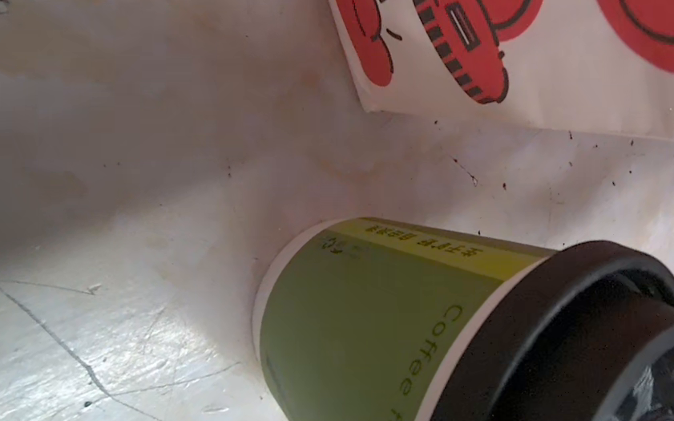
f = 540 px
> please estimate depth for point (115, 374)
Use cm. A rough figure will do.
The estimated depth of point (115, 374) from the camera is 17 cm.
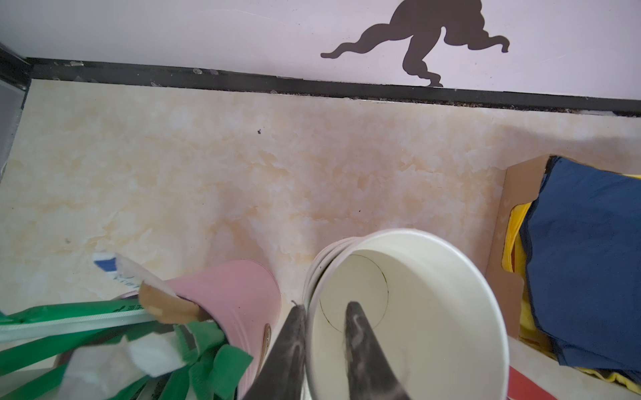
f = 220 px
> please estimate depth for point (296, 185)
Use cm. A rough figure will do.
The estimated depth of point (296, 185) from the camera is 31 cm.
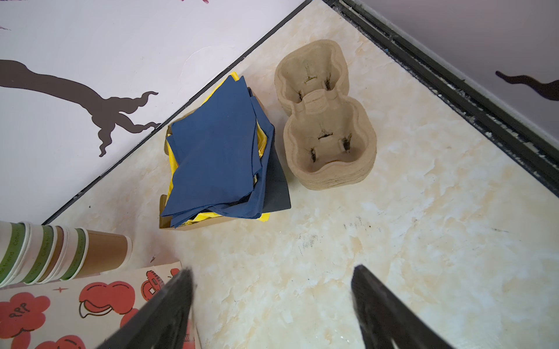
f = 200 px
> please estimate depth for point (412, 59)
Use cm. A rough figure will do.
The estimated depth of point (412, 59) from the camera is 34 cm.
